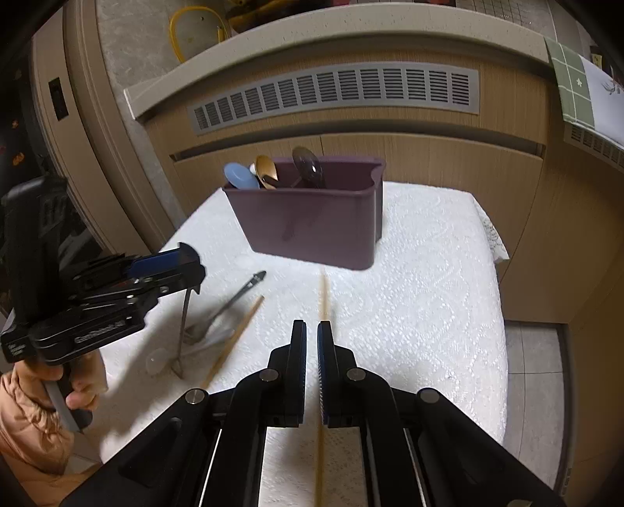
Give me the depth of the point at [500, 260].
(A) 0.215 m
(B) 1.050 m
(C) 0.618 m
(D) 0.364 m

D

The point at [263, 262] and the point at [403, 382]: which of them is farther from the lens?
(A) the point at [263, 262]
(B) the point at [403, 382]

A

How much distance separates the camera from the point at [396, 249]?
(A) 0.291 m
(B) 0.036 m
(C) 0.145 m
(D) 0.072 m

A

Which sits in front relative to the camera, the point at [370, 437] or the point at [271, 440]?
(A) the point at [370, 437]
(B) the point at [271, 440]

A

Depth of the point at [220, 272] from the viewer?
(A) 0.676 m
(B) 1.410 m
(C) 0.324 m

C

